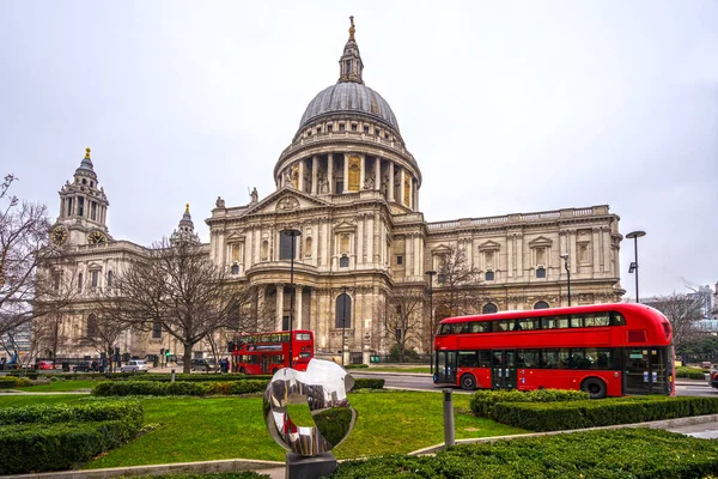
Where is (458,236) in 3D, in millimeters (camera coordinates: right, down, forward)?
(13609, -407, 71188)

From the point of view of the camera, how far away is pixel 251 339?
38.9 metres

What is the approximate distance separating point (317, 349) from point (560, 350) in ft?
128

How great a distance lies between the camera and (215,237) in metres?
68.6

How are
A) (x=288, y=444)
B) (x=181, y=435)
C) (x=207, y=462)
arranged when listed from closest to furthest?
(x=288, y=444), (x=207, y=462), (x=181, y=435)

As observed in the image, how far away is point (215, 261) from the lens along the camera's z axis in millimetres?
67562

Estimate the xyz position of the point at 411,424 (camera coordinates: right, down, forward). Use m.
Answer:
(1.44, 5.12, 14.48)

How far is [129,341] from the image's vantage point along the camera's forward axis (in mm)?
76125

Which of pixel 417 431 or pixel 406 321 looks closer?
pixel 417 431

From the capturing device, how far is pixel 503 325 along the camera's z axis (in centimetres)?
2480

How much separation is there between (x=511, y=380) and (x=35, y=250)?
975 inches

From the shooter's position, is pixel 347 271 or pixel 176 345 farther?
pixel 176 345

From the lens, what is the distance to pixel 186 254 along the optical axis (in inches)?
1371

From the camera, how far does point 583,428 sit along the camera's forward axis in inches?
568

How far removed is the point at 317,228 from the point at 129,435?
169ft

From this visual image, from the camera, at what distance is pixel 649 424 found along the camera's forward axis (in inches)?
609

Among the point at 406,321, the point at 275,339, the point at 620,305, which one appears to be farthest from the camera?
the point at 406,321

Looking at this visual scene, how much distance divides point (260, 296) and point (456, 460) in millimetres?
45849

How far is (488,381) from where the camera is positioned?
25.0m

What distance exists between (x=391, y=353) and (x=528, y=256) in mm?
24898

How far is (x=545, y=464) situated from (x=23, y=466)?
9.13 meters

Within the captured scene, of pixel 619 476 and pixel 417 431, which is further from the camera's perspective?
pixel 417 431

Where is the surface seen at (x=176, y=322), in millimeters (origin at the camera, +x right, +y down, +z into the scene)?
(-11631, 5301, 33312)
